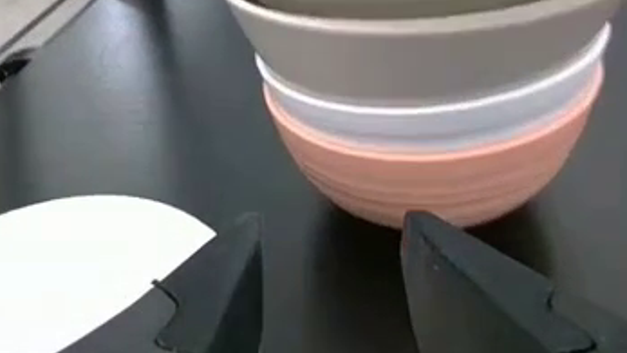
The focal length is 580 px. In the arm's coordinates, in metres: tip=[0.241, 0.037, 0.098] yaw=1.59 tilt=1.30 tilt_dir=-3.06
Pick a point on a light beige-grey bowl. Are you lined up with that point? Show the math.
Light beige-grey bowl: pixel (436, 33)
Spot straight below the gripper: below the image
Error right in the image: about 0.035 m
Error up in the image: about 0.064 m
Image right, in the arm's axes = (cos(yaw), sin(yaw)) = (cos(1.59), sin(1.59)) = (-0.019, 1.000)
Image up, in the arm's axes = (-sin(yaw), cos(yaw)) = (-1.000, -0.019)
Move = error right * image right + error up * image up = 0.035 * (-0.019, 1.000) + 0.064 * (-1.000, -0.019) = (-0.065, 0.034) m
New position = tip + move = (0.241, 0.037) + (-0.065, 0.034) = (0.176, 0.071) m
Distance to move = sqrt((-0.065)^2 + 0.034^2) = 0.073 m
Lined up (within 0.02 m)? 0.073 >= 0.02, so no
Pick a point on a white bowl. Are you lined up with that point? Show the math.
White bowl: pixel (429, 127)
Spot straight below the gripper: below the image
Error right in the image: about 0.032 m
Error up in the image: about 0.067 m
Image right, in the arm's axes = (cos(yaw), sin(yaw)) = (cos(1.59), sin(1.59)) = (-0.019, 1.000)
Image up, in the arm's axes = (-sin(yaw), cos(yaw)) = (-1.000, -0.019)
Move = error right * image right + error up * image up = 0.032 * (-0.019, 1.000) + 0.067 * (-1.000, -0.019) = (-0.068, 0.031) m
New position = tip + move = (0.241, 0.037) + (-0.068, 0.031) = (0.173, 0.068) m
Distance to move = sqrt((-0.068)^2 + 0.031^2) = 0.075 m
Lined up (within 0.02 m)? 0.075 >= 0.02, so no
